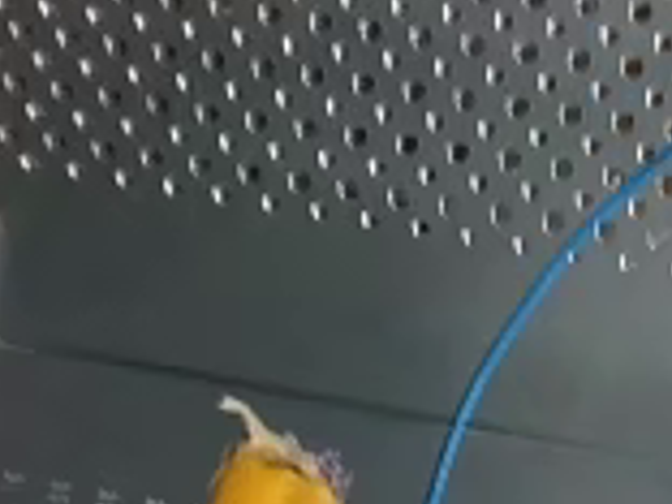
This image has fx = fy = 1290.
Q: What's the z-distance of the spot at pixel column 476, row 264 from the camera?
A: 19.0 in
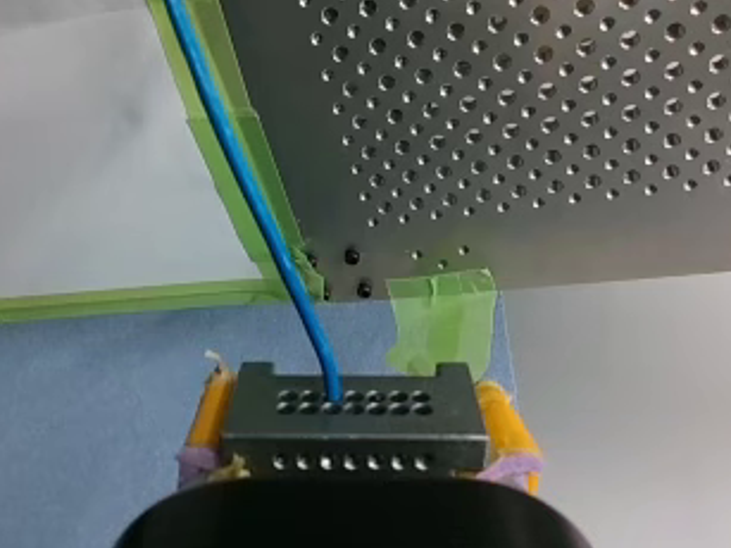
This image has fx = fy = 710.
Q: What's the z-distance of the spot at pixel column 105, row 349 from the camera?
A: 25.4 in
